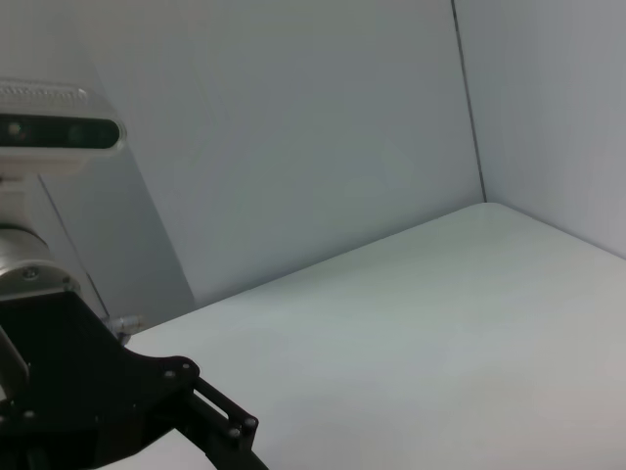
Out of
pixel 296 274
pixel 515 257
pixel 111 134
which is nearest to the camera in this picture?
pixel 111 134

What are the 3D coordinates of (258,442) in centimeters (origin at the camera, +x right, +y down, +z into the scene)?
(-4.8, 16.2, 47.1)

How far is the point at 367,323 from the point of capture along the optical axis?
1.911 ft

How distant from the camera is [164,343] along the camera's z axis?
0.66 metres

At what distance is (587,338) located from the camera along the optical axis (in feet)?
1.55

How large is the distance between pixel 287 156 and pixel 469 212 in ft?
0.81

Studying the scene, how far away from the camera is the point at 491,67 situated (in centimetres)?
66.8

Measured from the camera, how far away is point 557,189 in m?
0.64

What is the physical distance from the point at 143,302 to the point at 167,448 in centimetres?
54.2

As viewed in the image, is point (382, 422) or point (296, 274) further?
point (296, 274)

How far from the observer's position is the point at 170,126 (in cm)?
63.9

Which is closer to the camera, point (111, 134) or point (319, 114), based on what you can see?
point (111, 134)

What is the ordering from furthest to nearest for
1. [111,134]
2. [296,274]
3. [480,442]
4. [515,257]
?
1. [296,274]
2. [515,257]
3. [480,442]
4. [111,134]

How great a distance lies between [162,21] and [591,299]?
48.9cm

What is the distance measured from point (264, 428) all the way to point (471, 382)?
0.17m

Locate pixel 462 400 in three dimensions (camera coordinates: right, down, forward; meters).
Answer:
(0.107, 0.124, 0.449)

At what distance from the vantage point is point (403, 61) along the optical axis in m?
0.69

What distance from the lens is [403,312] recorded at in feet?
1.91

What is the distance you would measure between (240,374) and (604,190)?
385 mm

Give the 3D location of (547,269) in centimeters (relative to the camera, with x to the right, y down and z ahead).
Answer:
(22.2, 3.3, 58.1)

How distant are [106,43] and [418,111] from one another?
357 mm

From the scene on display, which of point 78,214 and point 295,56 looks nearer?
point 295,56

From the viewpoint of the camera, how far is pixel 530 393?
0.44 m
